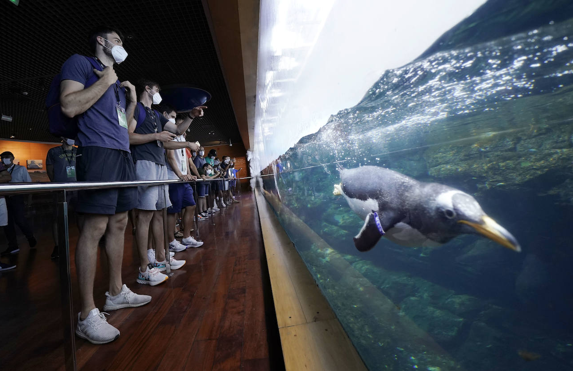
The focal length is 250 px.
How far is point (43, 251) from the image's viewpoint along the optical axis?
10.9 ft

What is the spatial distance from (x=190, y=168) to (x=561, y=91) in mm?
3945

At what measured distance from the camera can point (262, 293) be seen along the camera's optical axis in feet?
5.50

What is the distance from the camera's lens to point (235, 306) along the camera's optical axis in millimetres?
1521

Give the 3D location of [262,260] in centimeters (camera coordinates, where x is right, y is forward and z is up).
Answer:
(-22, 235, -70)

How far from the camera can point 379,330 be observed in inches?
30.1

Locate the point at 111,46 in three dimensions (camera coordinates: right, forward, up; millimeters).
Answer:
(-1037, 1466, 826)

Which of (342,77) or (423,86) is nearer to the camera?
(423,86)

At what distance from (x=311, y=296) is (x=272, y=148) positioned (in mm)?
2352

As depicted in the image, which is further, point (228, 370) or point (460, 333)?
point (228, 370)

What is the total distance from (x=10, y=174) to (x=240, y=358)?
13.0 ft

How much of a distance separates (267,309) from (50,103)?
1.57 metres

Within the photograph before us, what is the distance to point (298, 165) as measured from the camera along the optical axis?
1.80m

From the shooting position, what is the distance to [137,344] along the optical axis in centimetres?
120

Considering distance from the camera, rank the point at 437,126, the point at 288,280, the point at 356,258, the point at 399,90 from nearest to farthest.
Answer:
the point at 437,126
the point at 399,90
the point at 356,258
the point at 288,280

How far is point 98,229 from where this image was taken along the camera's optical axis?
4.26 feet

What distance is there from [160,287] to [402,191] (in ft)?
6.18

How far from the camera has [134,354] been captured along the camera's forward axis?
1134mm

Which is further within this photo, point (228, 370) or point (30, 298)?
point (30, 298)

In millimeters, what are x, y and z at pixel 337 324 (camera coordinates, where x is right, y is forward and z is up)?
(229, 1135, -623)

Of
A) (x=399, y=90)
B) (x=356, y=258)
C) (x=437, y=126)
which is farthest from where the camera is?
(x=356, y=258)

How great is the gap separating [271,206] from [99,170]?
409 centimetres

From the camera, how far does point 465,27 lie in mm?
402
